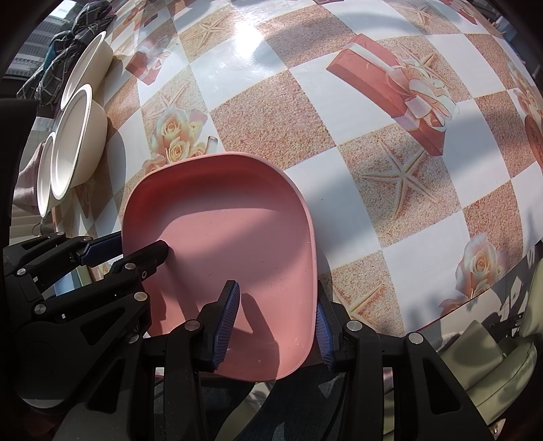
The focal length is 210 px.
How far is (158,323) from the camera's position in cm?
13.5

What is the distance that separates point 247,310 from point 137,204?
0.353 ft

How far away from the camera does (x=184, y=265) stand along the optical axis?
13.8 cm

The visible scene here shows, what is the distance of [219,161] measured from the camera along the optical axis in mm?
107

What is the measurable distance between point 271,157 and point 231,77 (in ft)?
0.237

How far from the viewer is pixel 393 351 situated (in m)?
0.062

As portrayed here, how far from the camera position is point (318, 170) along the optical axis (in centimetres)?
11.3

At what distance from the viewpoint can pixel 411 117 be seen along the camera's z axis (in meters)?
0.093

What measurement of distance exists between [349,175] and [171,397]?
4.97 inches

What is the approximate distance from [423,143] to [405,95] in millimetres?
34

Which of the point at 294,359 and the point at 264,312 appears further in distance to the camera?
the point at 264,312

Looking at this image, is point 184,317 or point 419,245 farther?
point 184,317

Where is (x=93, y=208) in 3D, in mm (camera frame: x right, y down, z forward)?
(-207, -27, 174)

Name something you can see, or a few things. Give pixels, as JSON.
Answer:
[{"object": "plaid cloth", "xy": [64, 44]}]

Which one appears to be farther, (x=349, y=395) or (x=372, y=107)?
(x=372, y=107)

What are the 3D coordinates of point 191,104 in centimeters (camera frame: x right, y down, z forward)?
(-6.2, -9.6, 12.8)

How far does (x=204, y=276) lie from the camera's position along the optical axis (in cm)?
13.5

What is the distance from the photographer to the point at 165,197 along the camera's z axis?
0.131 meters
